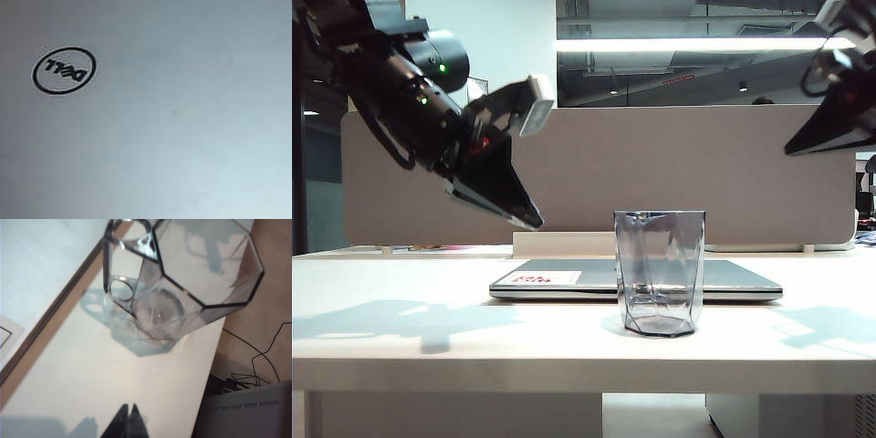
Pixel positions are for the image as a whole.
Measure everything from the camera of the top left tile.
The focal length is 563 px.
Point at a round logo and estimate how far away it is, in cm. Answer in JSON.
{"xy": [62, 70], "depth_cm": 34.7}
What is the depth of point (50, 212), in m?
0.282
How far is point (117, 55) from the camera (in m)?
0.346
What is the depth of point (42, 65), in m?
0.355
